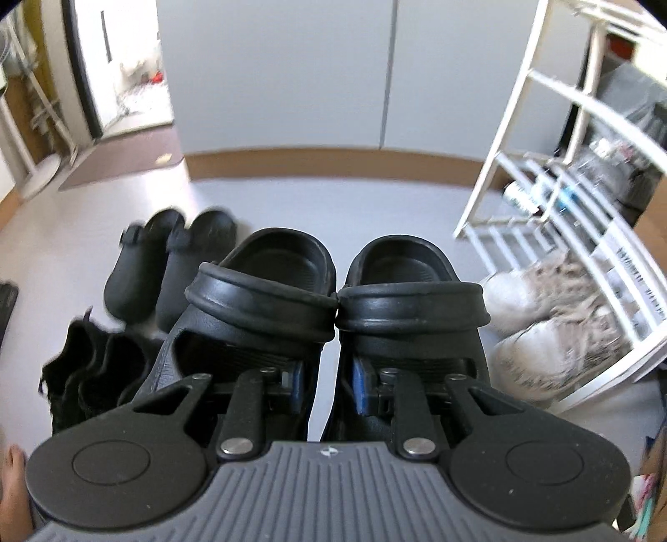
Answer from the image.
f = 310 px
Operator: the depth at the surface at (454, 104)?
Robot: approx. 56.1 cm
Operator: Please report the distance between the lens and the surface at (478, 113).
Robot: approx. 56.9 cm
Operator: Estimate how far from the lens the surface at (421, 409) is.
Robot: approx. 6.7 cm
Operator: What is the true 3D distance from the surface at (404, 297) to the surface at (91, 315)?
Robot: approx. 60.3 cm
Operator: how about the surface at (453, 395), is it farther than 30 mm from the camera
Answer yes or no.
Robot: yes
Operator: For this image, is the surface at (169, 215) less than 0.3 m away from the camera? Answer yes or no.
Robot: no
